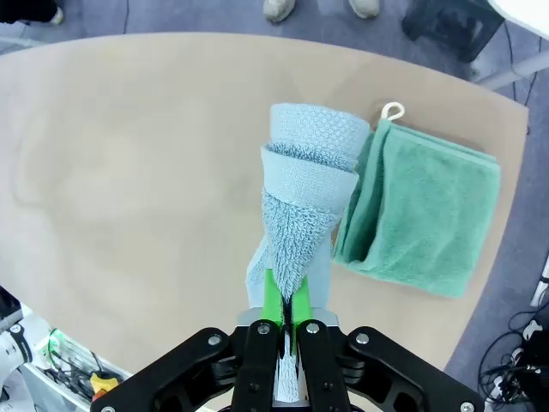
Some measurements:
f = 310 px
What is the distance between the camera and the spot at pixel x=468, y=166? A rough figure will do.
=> Roughly 30 centimeters from the viewpoint.
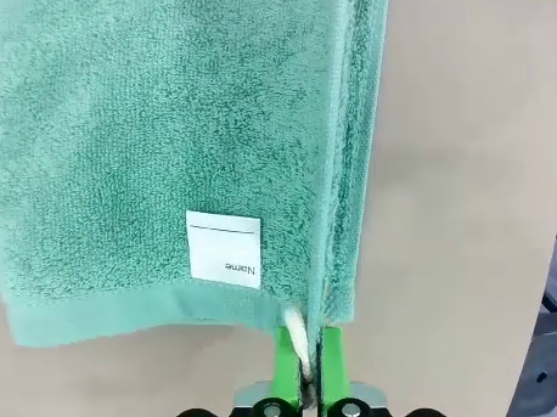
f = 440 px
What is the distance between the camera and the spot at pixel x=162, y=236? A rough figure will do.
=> Roughly 17 centimeters from the viewpoint.
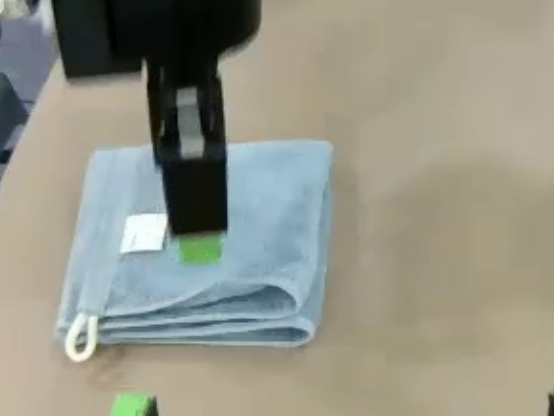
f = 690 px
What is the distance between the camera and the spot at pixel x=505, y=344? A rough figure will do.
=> Roughly 43 centimeters from the viewpoint.
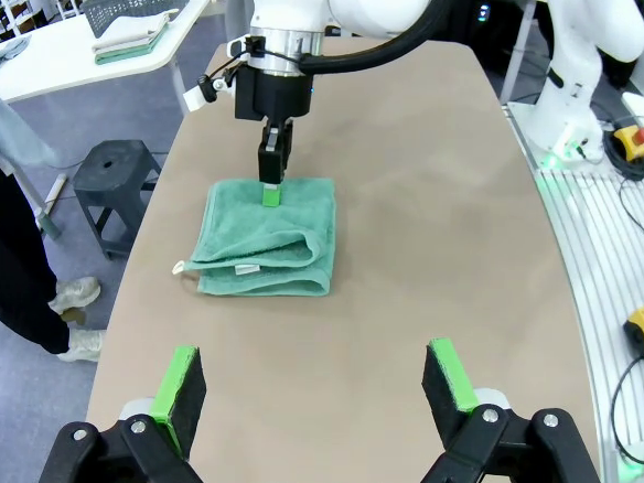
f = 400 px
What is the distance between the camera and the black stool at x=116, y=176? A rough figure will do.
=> Roughly 129 centimeters from the viewpoint.
